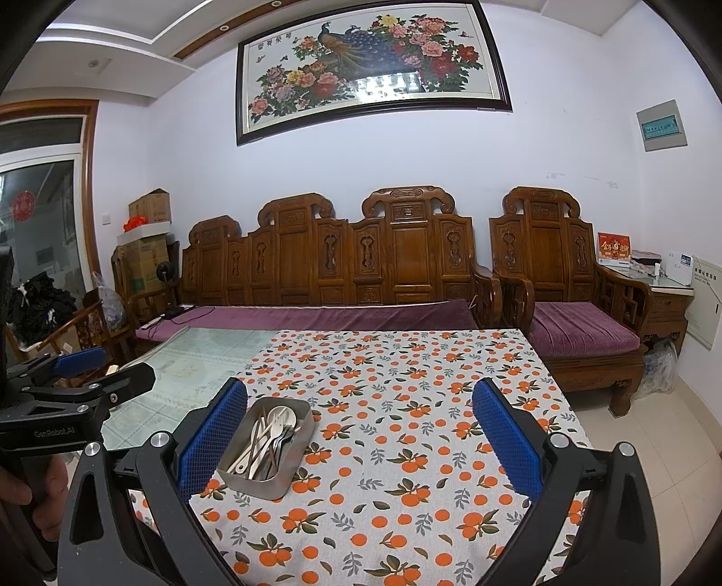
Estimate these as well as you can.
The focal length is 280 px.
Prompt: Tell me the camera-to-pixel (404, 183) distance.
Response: approximately 1.46 m

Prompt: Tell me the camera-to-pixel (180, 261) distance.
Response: approximately 1.97 m

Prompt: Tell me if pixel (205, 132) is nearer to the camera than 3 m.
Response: yes

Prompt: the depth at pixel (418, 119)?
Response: approximately 1.33 m

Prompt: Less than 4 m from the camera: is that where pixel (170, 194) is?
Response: yes

